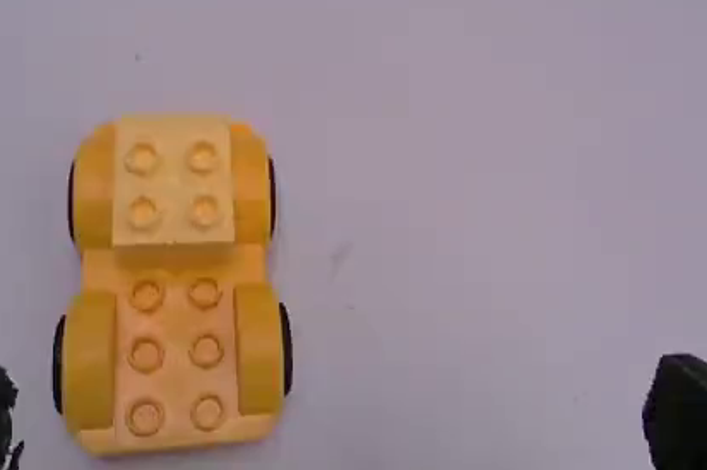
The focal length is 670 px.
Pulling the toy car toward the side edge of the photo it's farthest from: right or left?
right
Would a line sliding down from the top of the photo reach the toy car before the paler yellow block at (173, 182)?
no
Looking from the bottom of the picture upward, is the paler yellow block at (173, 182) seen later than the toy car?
yes
